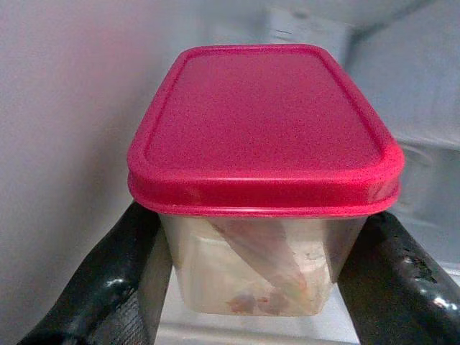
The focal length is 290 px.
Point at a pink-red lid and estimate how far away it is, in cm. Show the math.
Pixel: (262, 137)
Edges: (137, 130), (387, 130)
Size in pixels = 387 - 137 = 250 px
True size ≈ 6.0 cm
Distance = focal length * true size / size in pixels = 290 * 6.0 / 250 = 7.0 cm
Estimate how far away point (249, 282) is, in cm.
8.2
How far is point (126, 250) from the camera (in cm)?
6.2
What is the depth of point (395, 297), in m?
0.06
